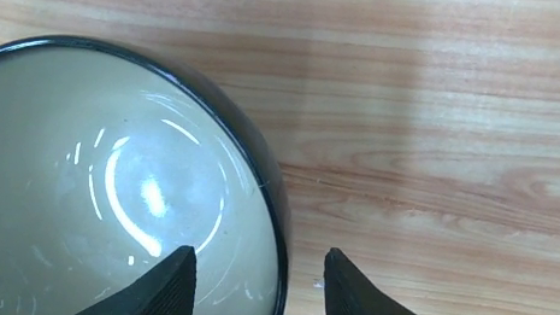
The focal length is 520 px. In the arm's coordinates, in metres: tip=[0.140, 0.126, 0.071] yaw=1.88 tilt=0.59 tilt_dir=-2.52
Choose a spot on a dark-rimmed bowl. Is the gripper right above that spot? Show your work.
Dark-rimmed bowl: at (87, 211)
Spot straight below the gripper: (296, 193)
Error right in the picture: about -0.071 m
Error up in the picture: about -0.002 m
Picture right, in the arm's axes = (cos(yaw), sin(yaw)) = (cos(1.88), sin(1.88)) = (-0.304, 0.953)
Picture up, in the arm's axes = (-sin(yaw), cos(yaw)) = (-0.953, -0.304)
Move = error right * picture right + error up * picture up = -0.071 * (-0.304, 0.953) + (-0.002) * (-0.953, -0.304) = (0.023, -0.067) m
Goal = tip + move = (0.140, 0.126) + (0.023, -0.067) = (0.163, 0.059) m
Distance to move = sqrt(0.023^2 + (-0.067)^2) = 0.071 m
Lined up (within 0.02 m)? 0.071 >= 0.02, so no
